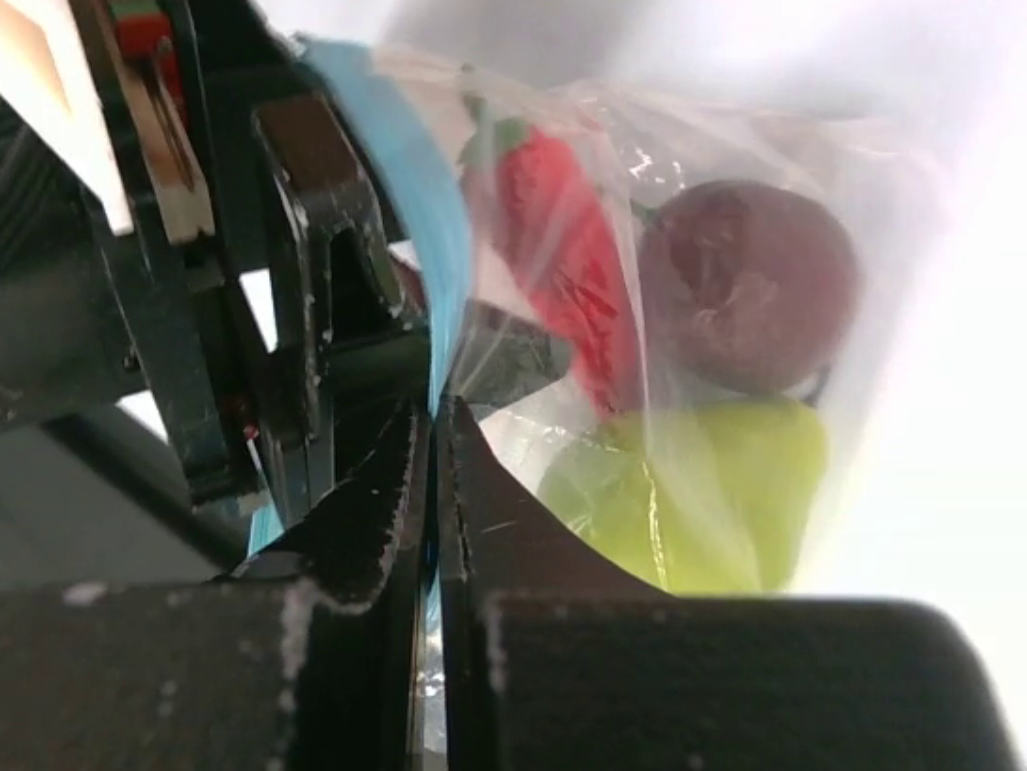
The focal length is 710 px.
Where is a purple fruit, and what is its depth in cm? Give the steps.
Location: (749, 268)
Edge pixels: (640, 255), (851, 316)
Size in pixels = sqrt((851 - 640)^2 + (316 - 255)^2) = 220 px
True size: about 8.1 cm
Depth = focal length * true size / size in pixels = 710 * 8.1 / 220 = 26.1 cm
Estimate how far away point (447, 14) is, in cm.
28.5
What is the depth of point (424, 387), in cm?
15.1
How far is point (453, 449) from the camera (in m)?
0.11
